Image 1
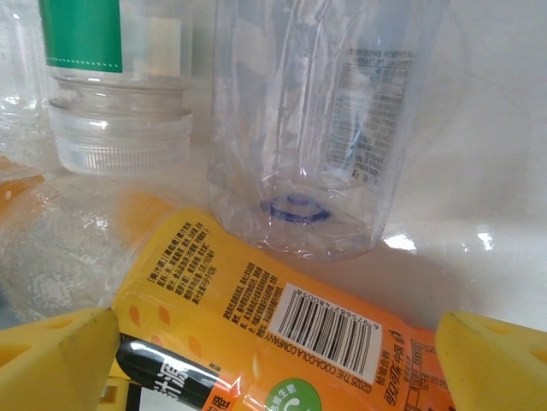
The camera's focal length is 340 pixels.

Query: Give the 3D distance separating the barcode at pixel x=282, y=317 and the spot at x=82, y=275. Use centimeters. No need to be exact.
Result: 6 cm.
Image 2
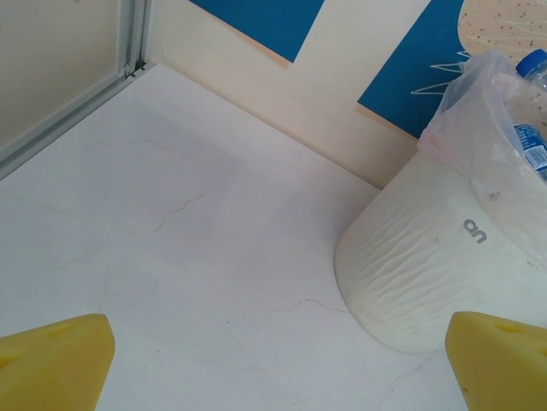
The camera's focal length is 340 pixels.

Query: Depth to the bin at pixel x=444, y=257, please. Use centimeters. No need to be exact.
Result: 33 cm.
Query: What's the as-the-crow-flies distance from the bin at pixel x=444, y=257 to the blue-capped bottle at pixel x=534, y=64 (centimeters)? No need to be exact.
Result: 25 cm.
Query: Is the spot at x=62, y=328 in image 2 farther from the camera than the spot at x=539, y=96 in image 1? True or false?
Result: False.
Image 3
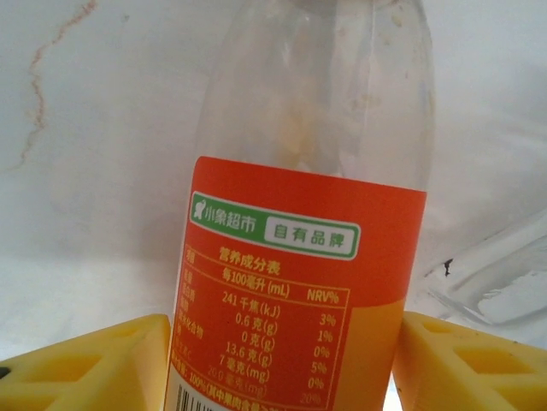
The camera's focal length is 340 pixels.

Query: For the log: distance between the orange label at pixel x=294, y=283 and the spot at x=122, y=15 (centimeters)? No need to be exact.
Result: 9 cm.
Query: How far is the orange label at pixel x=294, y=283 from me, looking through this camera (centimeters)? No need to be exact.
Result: 7 cm.
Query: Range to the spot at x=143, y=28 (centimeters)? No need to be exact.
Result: 10 cm.
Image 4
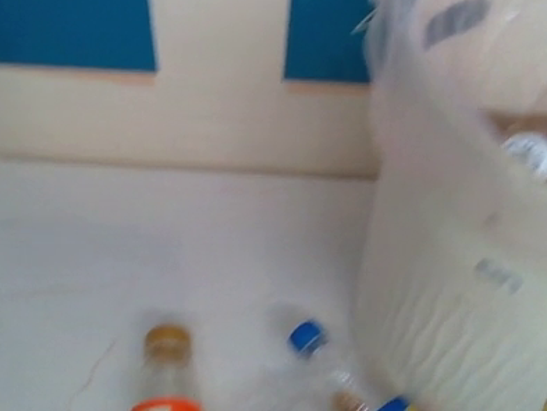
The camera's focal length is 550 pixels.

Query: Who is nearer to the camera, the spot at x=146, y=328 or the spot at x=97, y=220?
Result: The spot at x=146, y=328.
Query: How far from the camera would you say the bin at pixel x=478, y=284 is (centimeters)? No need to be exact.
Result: 29 cm.
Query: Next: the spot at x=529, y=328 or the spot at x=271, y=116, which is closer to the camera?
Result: The spot at x=529, y=328.
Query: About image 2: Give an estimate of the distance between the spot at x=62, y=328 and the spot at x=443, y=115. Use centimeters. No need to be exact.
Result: 36 cm.
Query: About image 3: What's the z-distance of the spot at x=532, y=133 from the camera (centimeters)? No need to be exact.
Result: 12 cm.
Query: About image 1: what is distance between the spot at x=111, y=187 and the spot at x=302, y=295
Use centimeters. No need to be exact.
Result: 7 cm.
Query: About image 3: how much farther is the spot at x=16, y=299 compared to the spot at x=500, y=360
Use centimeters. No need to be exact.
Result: 4 cm.
